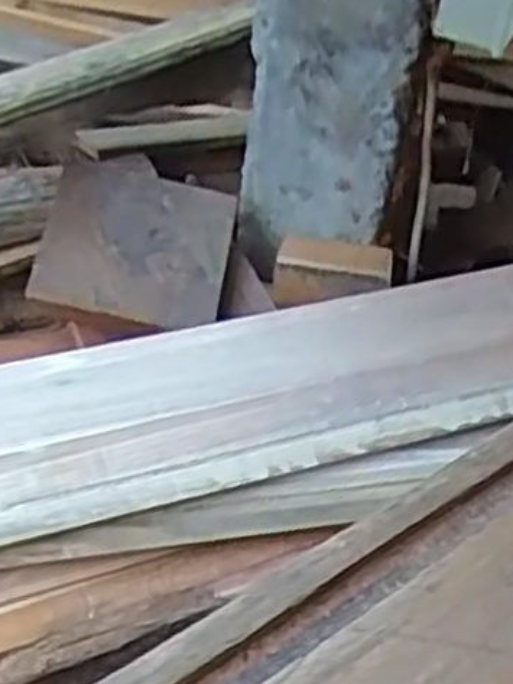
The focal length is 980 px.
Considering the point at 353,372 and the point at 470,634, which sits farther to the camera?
the point at 353,372

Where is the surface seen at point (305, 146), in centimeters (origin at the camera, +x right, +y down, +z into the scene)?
(5.0, -19.2, 104.1)

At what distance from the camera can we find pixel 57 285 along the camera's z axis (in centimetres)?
96.0

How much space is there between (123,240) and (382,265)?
0.265 meters

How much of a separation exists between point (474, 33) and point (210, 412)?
1.264 ft

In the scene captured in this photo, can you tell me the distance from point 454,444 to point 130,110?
52.9 cm

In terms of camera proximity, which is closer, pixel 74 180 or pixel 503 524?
pixel 503 524

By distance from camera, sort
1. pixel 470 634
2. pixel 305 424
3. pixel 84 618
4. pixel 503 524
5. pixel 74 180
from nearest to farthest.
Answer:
pixel 470 634 → pixel 503 524 → pixel 84 618 → pixel 305 424 → pixel 74 180

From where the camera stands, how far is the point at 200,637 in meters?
0.543

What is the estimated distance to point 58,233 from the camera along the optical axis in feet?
3.331

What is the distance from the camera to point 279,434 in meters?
0.866

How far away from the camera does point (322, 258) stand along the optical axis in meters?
1.030

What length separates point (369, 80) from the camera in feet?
3.133

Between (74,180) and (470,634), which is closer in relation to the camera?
(470,634)

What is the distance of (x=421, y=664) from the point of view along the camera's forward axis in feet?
1.780

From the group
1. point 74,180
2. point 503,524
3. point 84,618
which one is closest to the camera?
point 503,524

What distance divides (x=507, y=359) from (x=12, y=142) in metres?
0.642

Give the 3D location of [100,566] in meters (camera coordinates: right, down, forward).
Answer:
(-0.130, 0.186, 0.800)

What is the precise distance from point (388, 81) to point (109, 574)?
51.2 centimetres

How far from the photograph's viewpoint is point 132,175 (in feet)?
3.592

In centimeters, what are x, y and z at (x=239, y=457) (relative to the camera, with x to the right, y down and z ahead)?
(-1.5, 10.1, 84.9)

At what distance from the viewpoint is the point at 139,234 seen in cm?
101.0

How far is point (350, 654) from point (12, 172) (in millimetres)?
834
